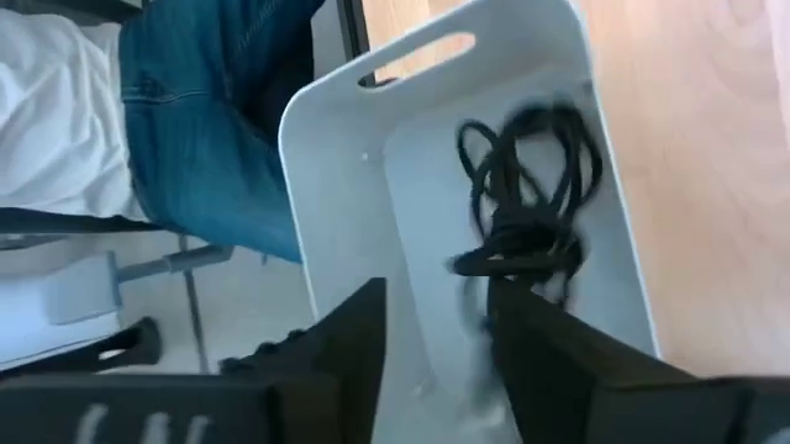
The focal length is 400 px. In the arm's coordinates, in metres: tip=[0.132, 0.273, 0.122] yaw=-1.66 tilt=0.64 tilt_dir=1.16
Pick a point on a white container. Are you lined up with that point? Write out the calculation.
White container: at (377, 179)
Going straight down, the gripper lands at: (522, 245)
Offset right in the picture ≈ -0.097 m
Offset up in the picture ≈ 0.023 m
Picture right, in the arm's axes = (cos(yaw), sin(yaw)) = (cos(-1.66), sin(-1.66)) = (-0.089, -0.996)
Picture up, in the arm's axes = (-sin(yaw), cos(yaw)) = (0.996, -0.089)
Move = offset right × picture right + offset up × picture up = -0.097 × (-0.089, -0.996) + 0.023 × (0.996, -0.089) = (0.032, 0.095) m
New position = tip + move = (0.132, 0.273) + (0.032, 0.095) = (0.164, 0.368) m
Length of the move = √(0.032² + 0.095²) = 0.100 m
Lined up (within 0.02 m)? 0.100 ≥ 0.02, so no
